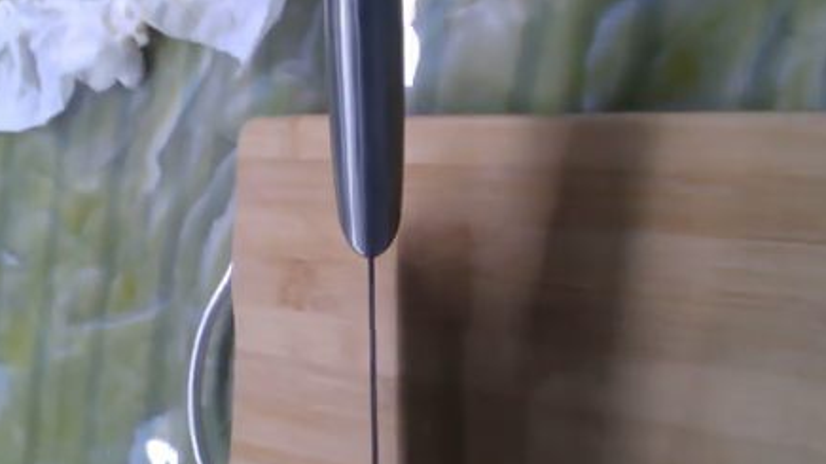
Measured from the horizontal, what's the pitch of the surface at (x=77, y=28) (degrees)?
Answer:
8
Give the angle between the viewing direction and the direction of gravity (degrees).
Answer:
28
